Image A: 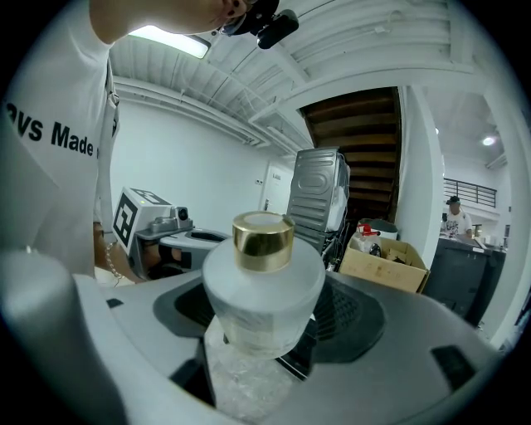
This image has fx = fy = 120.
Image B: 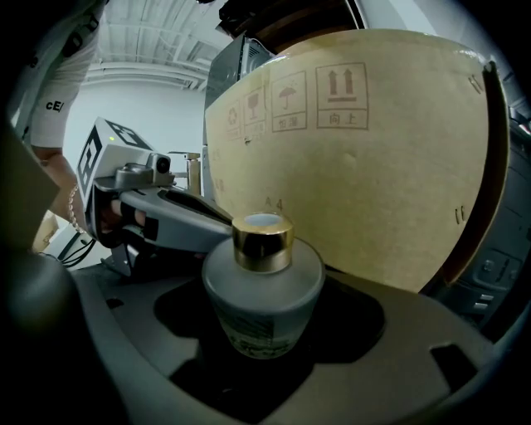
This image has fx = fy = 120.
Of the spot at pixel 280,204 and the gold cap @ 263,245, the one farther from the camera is the spot at pixel 280,204.
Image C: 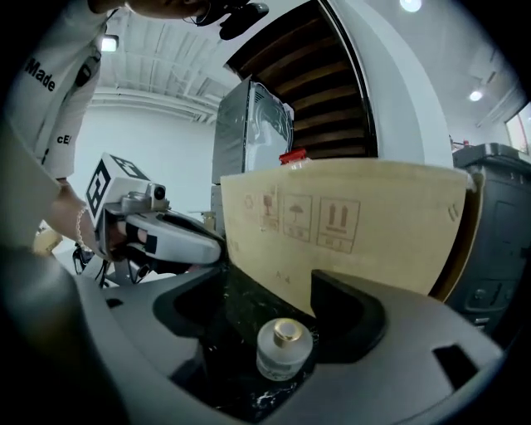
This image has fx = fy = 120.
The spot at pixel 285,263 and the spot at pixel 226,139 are 99.0 cm apart.
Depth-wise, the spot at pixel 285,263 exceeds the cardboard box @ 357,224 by 9.5 cm.
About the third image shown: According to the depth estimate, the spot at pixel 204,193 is 240.6 cm from the camera.
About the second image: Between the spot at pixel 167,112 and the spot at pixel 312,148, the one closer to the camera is the spot at pixel 312,148.
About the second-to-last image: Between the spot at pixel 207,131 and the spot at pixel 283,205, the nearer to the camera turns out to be the spot at pixel 283,205.
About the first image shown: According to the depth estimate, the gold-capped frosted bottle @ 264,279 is 5.5 cm from the camera.
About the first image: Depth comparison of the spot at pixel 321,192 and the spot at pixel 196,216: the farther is the spot at pixel 196,216.
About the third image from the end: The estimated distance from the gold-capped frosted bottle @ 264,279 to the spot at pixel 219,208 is 249.9 cm.
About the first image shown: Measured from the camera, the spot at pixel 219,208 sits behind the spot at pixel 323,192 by 124.0 cm.
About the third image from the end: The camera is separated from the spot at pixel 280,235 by 5.2 cm.
